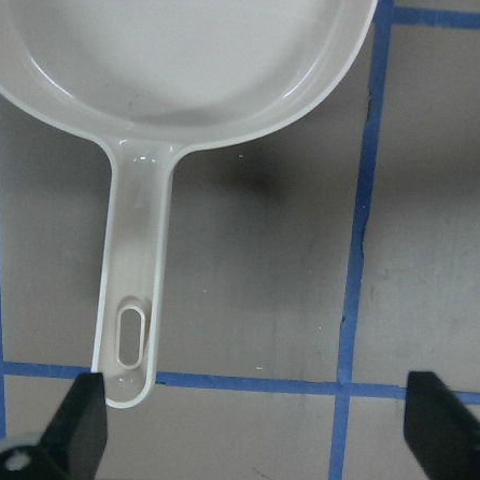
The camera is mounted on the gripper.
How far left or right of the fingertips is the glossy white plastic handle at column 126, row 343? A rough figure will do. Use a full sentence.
The left-right offset of the glossy white plastic handle at column 126, row 343 with respect to the end effector is 6 centimeters to the left.
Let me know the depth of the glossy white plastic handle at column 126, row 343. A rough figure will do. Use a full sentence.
In camera coordinates, the glossy white plastic handle at column 126, row 343 has a depth of 26 centimeters.
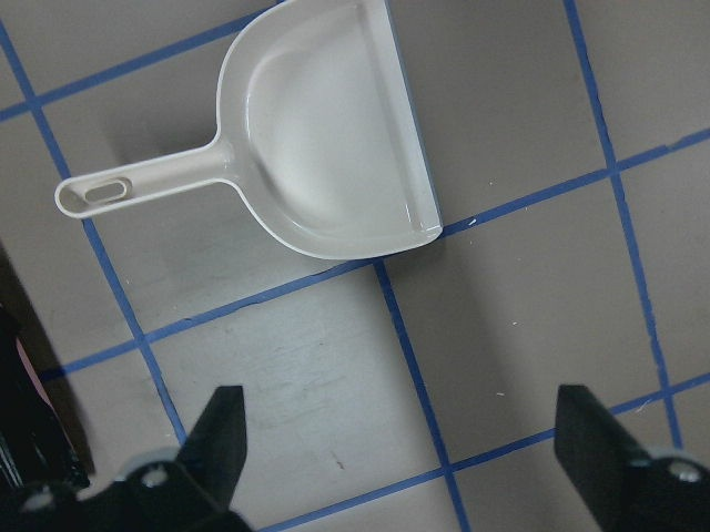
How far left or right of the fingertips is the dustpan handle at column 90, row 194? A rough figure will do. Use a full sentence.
The left-right offset of the dustpan handle at column 90, row 194 with respect to the end effector is 23 centimeters to the left.
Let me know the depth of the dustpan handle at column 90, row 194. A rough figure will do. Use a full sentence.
In camera coordinates, the dustpan handle at column 90, row 194 has a depth of 40 centimeters.
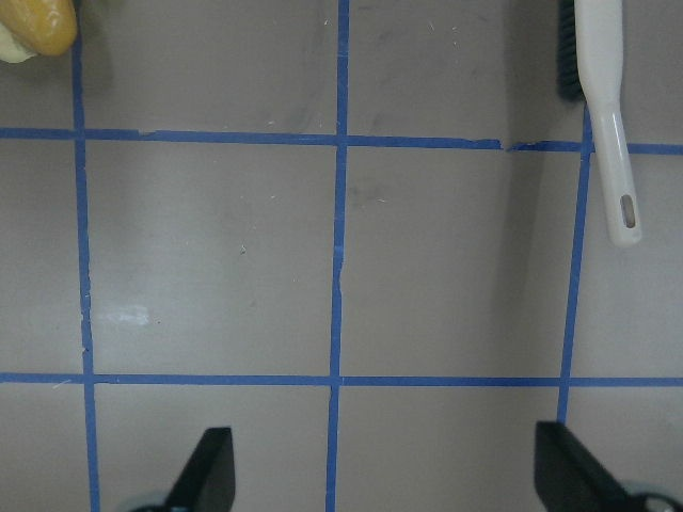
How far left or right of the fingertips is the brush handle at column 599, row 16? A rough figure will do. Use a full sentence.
The left-right offset of the brush handle at column 599, row 16 with respect to the end effector is 20 centimeters to the right.
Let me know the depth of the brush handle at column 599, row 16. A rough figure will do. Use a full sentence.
In camera coordinates, the brush handle at column 599, row 16 has a depth of 41 centimeters.
